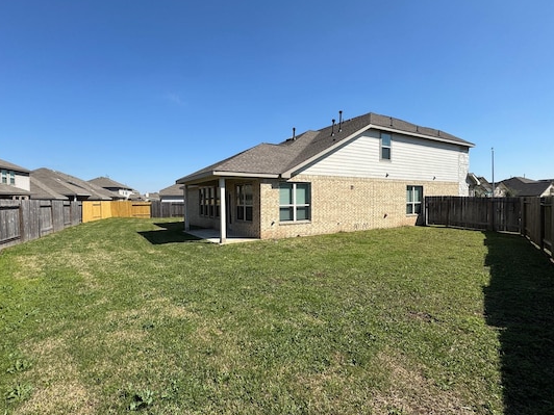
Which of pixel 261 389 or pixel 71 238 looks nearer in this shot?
pixel 261 389

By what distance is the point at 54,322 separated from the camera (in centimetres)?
430

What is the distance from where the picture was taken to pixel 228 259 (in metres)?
8.71

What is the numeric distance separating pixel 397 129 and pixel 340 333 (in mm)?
14518

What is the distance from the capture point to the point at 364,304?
17.0 feet

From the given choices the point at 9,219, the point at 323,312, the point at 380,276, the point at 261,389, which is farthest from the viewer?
the point at 9,219

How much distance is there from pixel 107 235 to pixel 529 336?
15901mm

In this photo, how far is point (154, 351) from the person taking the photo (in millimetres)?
3511

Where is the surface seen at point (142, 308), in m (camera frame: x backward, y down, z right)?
(-4.89, 1.68, -2.25)

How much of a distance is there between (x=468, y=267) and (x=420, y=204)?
1085 cm

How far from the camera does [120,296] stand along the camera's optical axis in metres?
5.47

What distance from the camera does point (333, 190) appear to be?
46.5 ft

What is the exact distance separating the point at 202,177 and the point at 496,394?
11.0 metres

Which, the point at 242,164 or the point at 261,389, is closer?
the point at 261,389

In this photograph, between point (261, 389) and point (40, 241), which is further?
point (40, 241)

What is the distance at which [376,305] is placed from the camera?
514 centimetres

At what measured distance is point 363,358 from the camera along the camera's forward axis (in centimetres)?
347

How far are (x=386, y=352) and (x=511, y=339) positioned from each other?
164cm

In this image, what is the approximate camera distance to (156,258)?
29.4 ft

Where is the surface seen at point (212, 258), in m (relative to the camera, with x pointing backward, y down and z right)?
(-8.85, 1.51, -1.91)

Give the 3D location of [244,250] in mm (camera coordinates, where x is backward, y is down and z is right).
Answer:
(-10139, 1437, -1124)

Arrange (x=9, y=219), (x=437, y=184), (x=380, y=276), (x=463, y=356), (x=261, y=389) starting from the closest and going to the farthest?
(x=261, y=389) → (x=463, y=356) → (x=380, y=276) → (x=9, y=219) → (x=437, y=184)

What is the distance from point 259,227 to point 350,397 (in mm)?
9586
